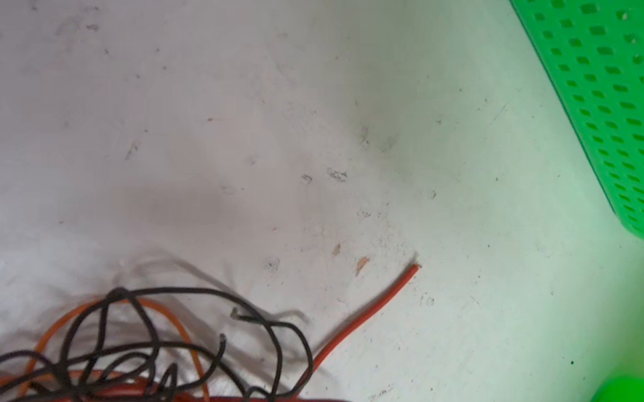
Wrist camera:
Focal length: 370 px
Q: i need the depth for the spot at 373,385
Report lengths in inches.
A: Measured from the camera, the spot at 373,385 is 6.3 inches away.
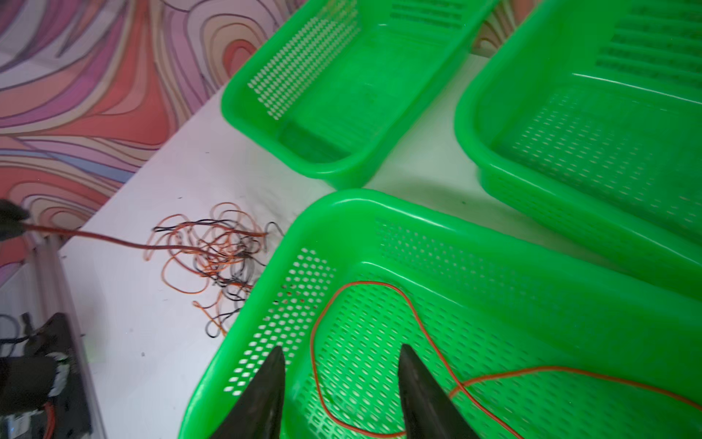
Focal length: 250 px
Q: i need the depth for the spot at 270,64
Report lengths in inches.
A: Measured from the camera, the spot at 270,64 is 15.1 inches away.
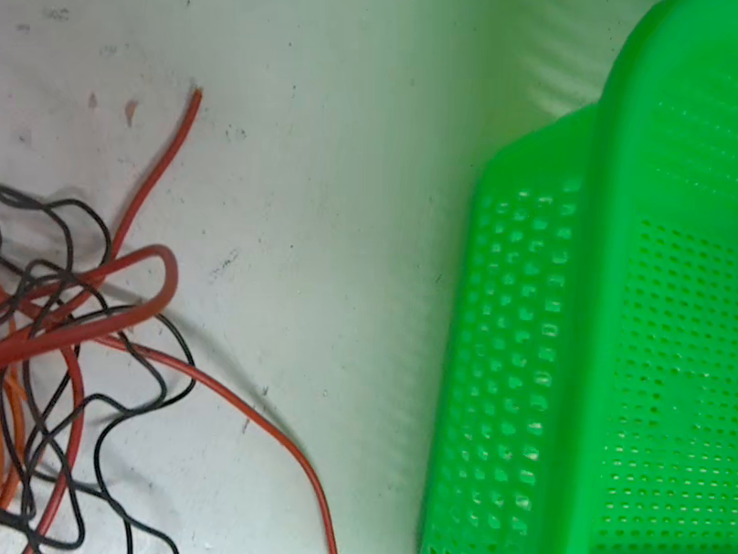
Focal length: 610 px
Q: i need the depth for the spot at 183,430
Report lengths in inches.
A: Measured from the camera, the spot at 183,430 is 8.3 inches away.
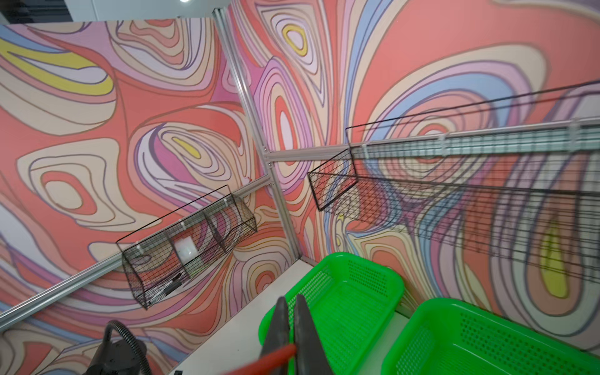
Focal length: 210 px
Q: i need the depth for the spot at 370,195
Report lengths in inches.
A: Measured from the camera, the spot at 370,195 is 22.7 inches away.
